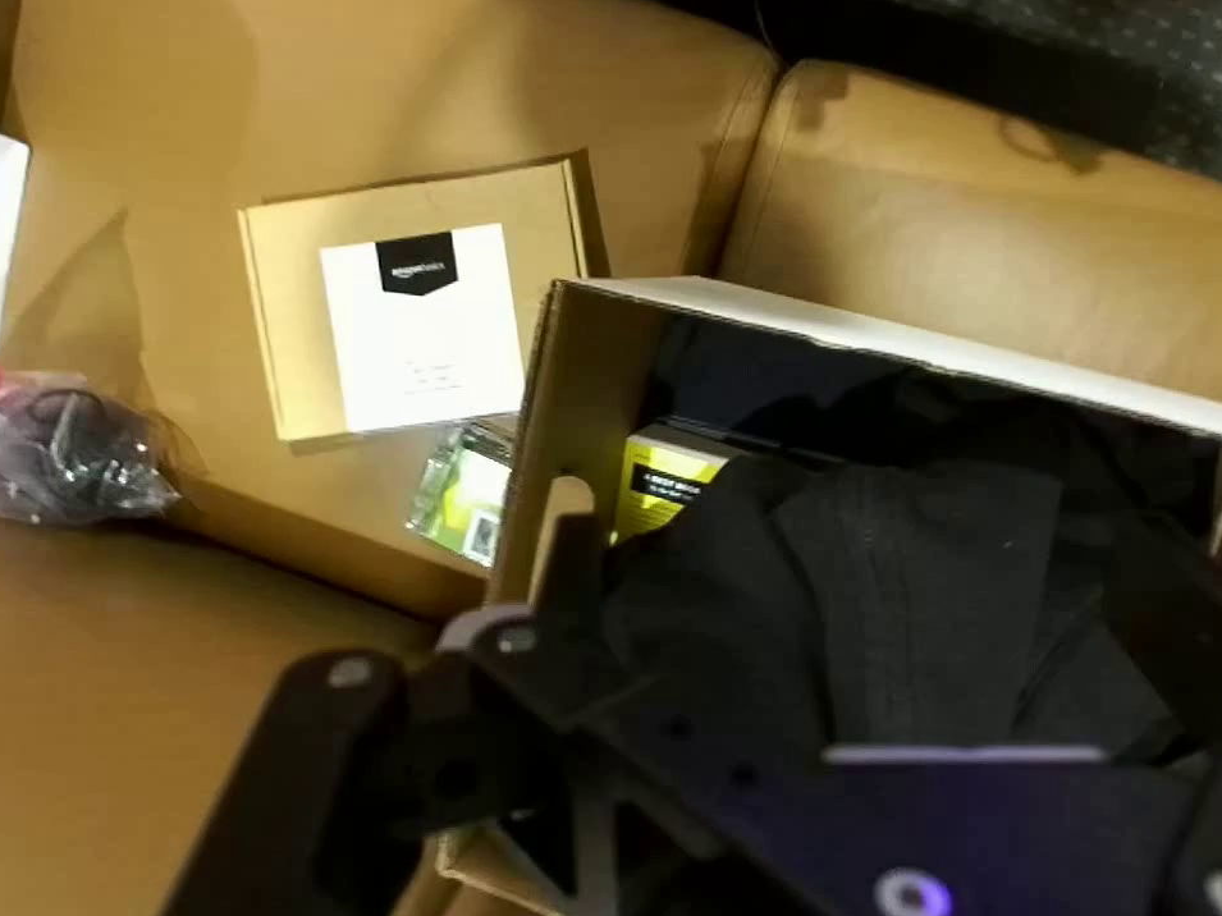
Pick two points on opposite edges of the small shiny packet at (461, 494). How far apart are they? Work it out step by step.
True span ~ 9.8 cm
Opposite edges: (448, 550), (480, 421)
Span in the image = sqrt((480 - 448)**2 + (550 - 421)**2) = 133 px
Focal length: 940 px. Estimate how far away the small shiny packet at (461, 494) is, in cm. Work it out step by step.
Depth = focal length * true span / span in the image = 940 * 9.8 / 133 = 69.3 cm
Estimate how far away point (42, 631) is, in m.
0.60
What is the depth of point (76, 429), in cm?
74.4
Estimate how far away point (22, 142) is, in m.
0.76
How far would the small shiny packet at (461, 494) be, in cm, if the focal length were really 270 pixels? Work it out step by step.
Depth = focal length * true span / span in the image = 270 * 9.8 / 133 = 19.9 cm
